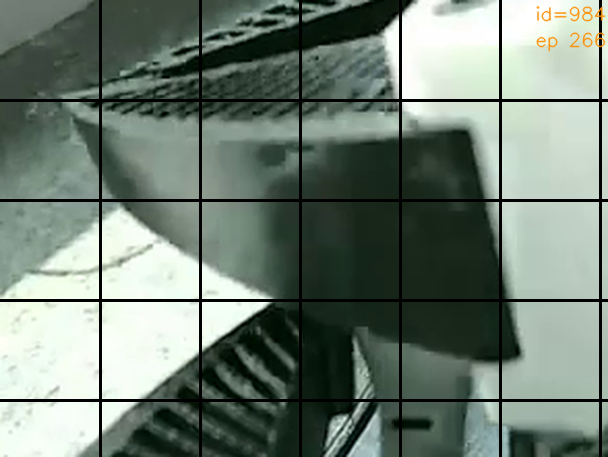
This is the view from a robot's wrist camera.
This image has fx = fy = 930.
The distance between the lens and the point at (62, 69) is 0.459 metres.
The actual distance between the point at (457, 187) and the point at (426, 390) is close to 0.049 metres.
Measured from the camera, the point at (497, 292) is 0.077 metres away.
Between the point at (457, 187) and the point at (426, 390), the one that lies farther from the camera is the point at (426, 390).
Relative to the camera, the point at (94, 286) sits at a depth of 0.331 metres.
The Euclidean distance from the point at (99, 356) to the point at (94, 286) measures 0.035 metres.
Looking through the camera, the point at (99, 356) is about 0.304 metres away.
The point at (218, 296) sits 0.309 metres from the camera.
